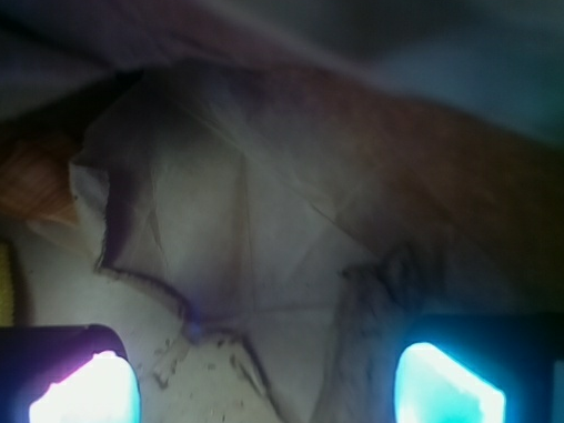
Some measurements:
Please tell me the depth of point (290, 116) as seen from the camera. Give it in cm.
Point (290, 116) sits about 11.8 cm away.
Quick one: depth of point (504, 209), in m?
Point (504, 209) sits about 0.117 m away.
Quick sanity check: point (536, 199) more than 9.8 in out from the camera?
no
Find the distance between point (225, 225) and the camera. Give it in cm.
Depth: 11.8 cm.
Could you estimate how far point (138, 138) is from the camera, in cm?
Estimated at 11.1 cm.
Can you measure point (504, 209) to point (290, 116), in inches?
2.9 in or so.
